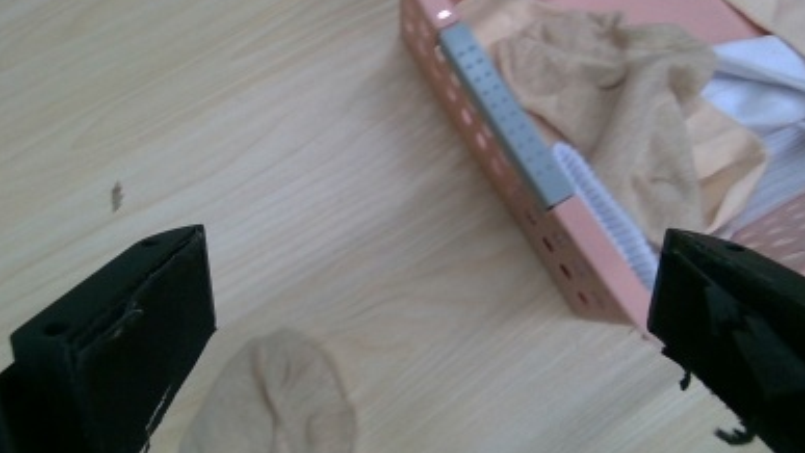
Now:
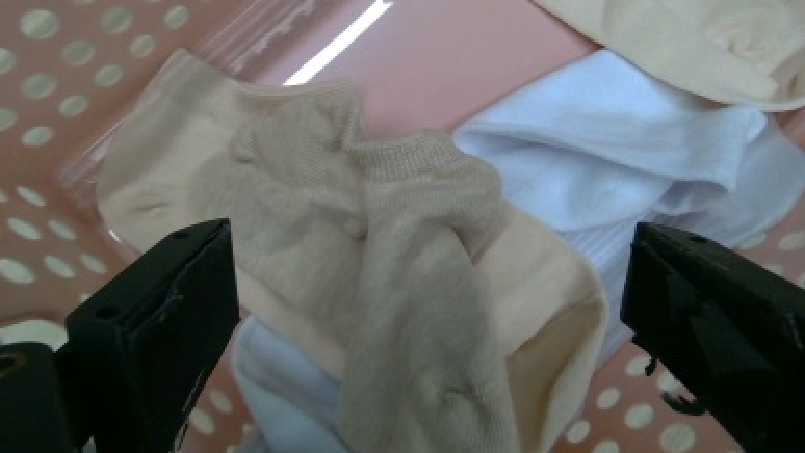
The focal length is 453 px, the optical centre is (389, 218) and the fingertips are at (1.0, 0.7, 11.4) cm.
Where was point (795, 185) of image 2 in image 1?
out of view
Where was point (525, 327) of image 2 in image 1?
[707, 168]
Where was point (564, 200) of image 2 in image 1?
[737, 107]
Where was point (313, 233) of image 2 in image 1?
[571, 87]
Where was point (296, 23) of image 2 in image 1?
out of view
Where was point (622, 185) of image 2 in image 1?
[783, 100]
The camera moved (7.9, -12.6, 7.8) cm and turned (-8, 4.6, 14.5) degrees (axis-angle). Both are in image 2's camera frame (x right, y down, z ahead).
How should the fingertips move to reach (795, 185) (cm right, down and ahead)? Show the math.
Same point in image 1: out of view, so can't triangulate
Depth by eye ≈ 16.0 cm
Right of the camera ≈ 14.5 cm
Down from the camera ≈ -1.2 cm
Offset = (right, down, depth) − fingertips = (14.5, -1.2, 16.0) − (1.0, 0.7, 11.4) = (13.5, -1.9, 4.6) cm
Is that point where the fingertips would close? no
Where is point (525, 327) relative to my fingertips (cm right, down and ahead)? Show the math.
Same point in image 1: (707, 168)
Lens distortion: small
With the camera's turn undone = (707, 168) rotated by (8, -4.6, -14.5) degrees = (636, 34)
Disparity in y = 34 − 327 = -293 px
Pixels from centre = 34 − 218 = -184 px
Depth = (focal length × move down − pixels from centre × move ahead) / disparity = (453 × (-12.6) − (-184) × 7.8) / (-293) = (-5707.8 − (-1435.2)) / (-293) = -4272.6 / (-293) = 14.6 cm
Right of the camera = (x − centre x) × depth / focal length = (525 − 389) × 14.6 / 453 = 4.4 cm
Down from the camera = (y − centre y) × depth / focal length = (327 − 218) × 14.6 / 453 = 3.5 cm
Offset = (right, down, depth) − fingertips = (4.4, 3.5, 14.6) − (1.0, 0.7, 11.4) = (3.4, 2.8, 3.2) cm
Is that point where the fingertips would close? no
